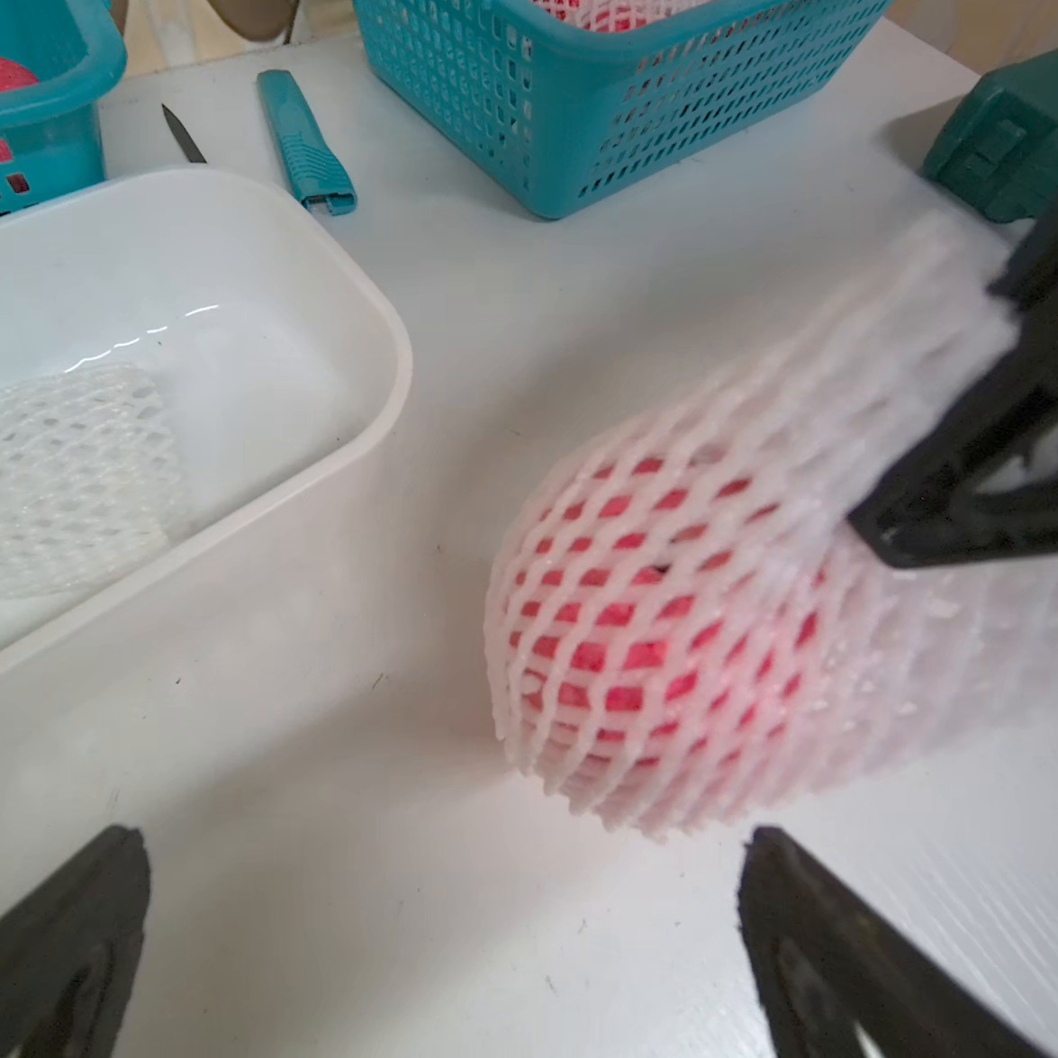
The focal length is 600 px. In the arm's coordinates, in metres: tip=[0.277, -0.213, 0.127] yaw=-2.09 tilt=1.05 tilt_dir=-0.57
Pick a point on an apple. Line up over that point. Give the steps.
Apple: at (597, 655)
Spot straight below the gripper: (412, 895)
Error right in the image ≈ 0.033 m
Error up in the image ≈ 0.036 m
Image right, in the arm's axes = (cos(yaw), sin(yaw)) = (cos(-2.09), sin(-2.09)) = (-0.496, -0.868)
Image up, in the arm's axes = (-sin(yaw), cos(yaw)) = (0.868, -0.496)
Move = error right × image right + error up × image up = 0.033 × (-0.496, -0.868) + 0.036 × (0.868, -0.496) = (0.015, -0.046) m
Goal = tip + move = (0.277, -0.213) + (0.015, -0.046) = (0.292, -0.259) m
Distance to move = √(0.015² + (-0.046)²) = 0.048 m
Lined up before the move (within 0.02 m)? 0.048 ≥ 0.02, so no
